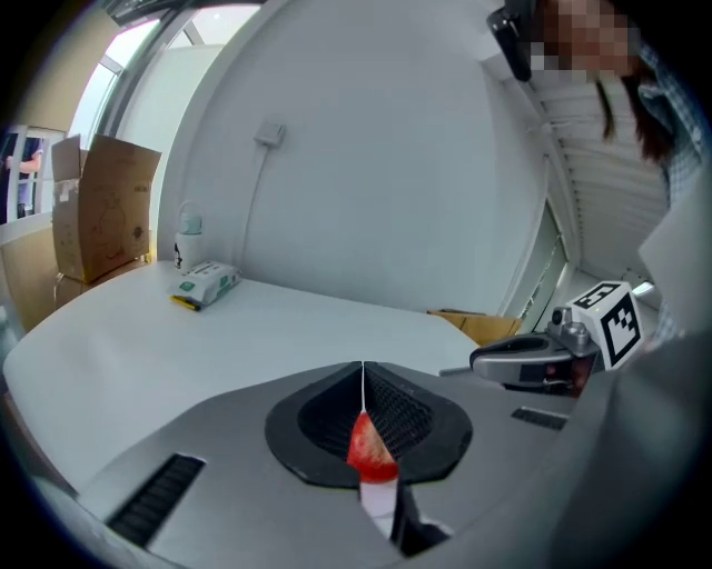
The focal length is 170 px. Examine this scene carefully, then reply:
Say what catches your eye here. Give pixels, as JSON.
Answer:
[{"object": "apple", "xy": [371, 451]}]

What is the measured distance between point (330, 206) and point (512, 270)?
156.7 cm

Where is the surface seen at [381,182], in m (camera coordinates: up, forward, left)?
(0.391, 0.602, -0.090)

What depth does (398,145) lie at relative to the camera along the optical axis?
1.831 feet

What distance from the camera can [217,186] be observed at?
440mm

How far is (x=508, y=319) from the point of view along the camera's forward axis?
4.346 feet

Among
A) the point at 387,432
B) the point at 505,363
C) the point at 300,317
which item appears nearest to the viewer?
the point at 387,432

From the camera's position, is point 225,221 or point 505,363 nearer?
point 505,363

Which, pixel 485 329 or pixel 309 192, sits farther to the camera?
pixel 485 329

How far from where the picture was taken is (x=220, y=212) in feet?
1.57

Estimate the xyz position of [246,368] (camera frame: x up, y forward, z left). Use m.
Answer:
(-0.142, 0.226, 0.182)

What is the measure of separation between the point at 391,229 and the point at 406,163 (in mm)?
288

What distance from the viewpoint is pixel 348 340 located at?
39.1 centimetres

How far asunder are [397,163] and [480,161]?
0.55 metres

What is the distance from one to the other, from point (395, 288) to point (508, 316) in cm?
150.5

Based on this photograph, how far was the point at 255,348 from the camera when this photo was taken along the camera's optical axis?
0.891ft

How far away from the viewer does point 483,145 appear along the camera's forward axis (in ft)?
2.13

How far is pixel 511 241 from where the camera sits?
1015 millimetres
